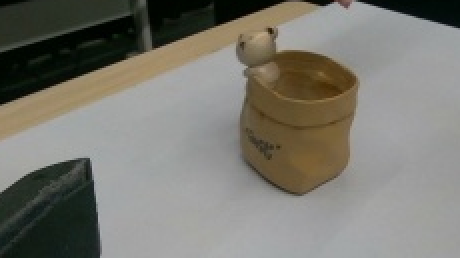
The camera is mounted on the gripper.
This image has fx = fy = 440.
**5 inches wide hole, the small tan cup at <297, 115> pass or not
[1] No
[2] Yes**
[2]

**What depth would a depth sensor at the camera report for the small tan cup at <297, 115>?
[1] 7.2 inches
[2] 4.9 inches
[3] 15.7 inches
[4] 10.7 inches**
[4]

